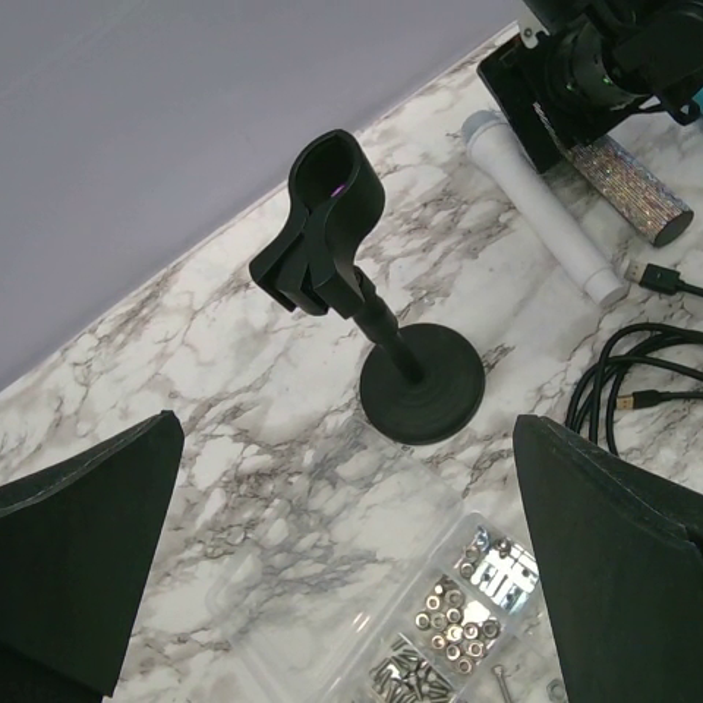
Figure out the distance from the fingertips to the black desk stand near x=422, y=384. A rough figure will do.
13 inches

